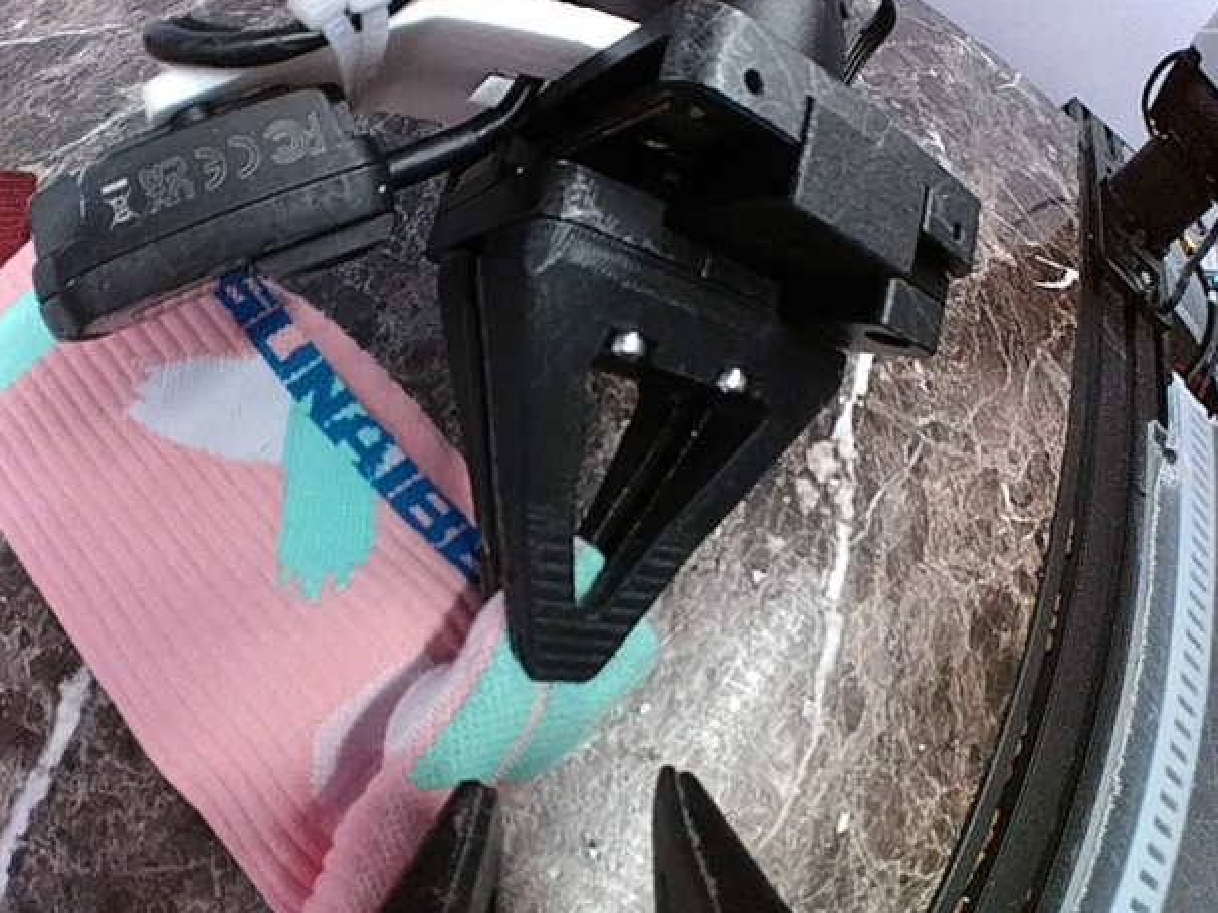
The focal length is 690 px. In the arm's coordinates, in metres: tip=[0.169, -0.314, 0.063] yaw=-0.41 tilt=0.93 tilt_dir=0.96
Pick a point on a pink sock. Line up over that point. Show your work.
Pink sock: pixel (232, 507)
Where the gripper would land: (524, 795)
Offset right in the picture: about -0.064 m
Offset up in the picture: about 0.054 m
Picture right, in the arm's axes = (cos(yaw), sin(yaw)) = (cos(-0.41), sin(-0.41)) = (0.917, -0.399)
Picture up, in the arm's axes = (-sin(yaw), cos(yaw)) = (0.399, 0.917)
Move = offset right * picture right + offset up * picture up = -0.064 * (0.917, -0.399) + 0.054 * (0.399, 0.917) = (-0.037, 0.075) m
Target = tip + move = (0.169, -0.314) + (-0.037, 0.075) = (0.132, -0.239) m
Length of the move = sqrt((-0.037)^2 + 0.075^2) = 0.084 m
Lined up before moving (within 0.02 m)? 0.084 >= 0.02, so no
